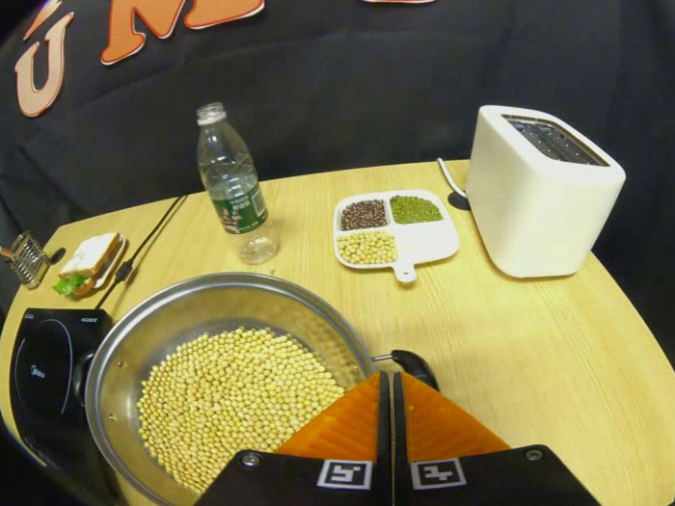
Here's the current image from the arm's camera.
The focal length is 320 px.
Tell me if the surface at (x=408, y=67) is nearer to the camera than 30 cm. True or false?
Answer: false
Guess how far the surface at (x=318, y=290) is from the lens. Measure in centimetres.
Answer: 34.4 cm
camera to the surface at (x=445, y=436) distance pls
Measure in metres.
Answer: 0.084 m
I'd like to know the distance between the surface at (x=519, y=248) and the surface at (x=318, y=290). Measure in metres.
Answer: 0.218 m
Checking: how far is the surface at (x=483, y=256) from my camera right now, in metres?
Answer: 0.336 m
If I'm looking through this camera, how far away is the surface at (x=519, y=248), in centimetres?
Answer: 25.8 cm
